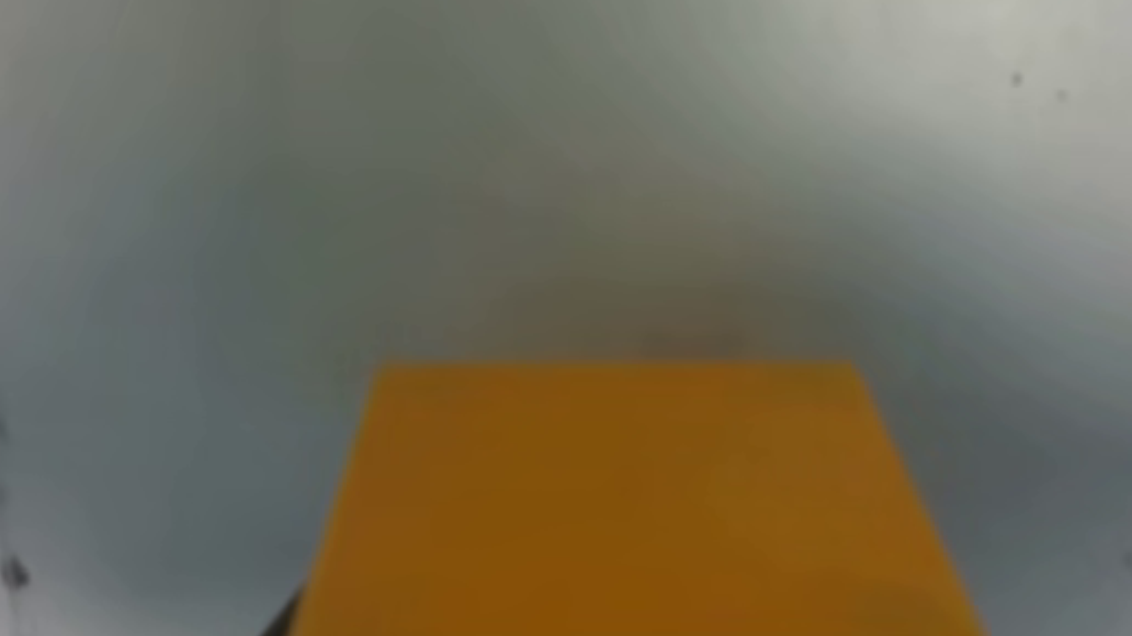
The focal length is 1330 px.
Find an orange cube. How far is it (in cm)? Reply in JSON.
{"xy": [637, 575], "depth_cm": 7.8}
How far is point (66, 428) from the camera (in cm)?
14.0
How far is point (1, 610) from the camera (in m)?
0.150
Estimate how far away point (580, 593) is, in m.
0.076
